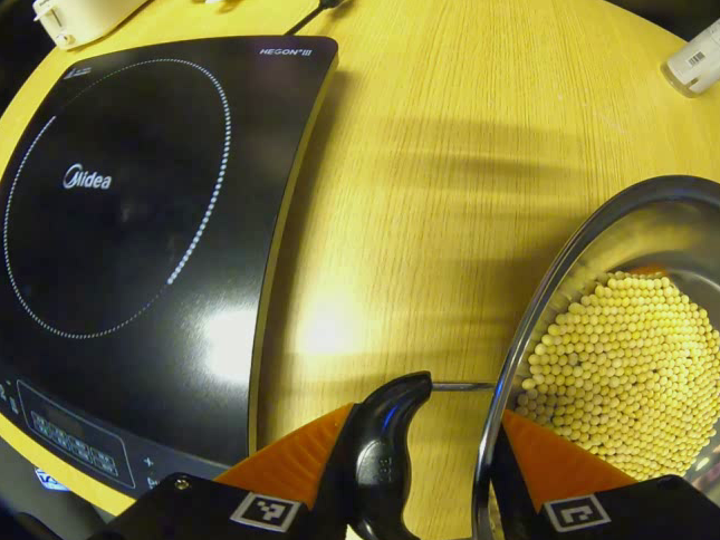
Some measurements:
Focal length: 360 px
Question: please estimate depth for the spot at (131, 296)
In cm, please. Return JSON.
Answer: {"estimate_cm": 15.8}

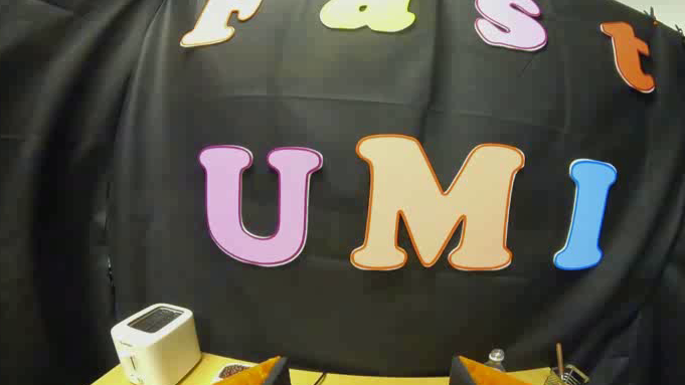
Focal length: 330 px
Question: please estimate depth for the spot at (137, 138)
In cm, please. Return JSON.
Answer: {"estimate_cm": 69.2}

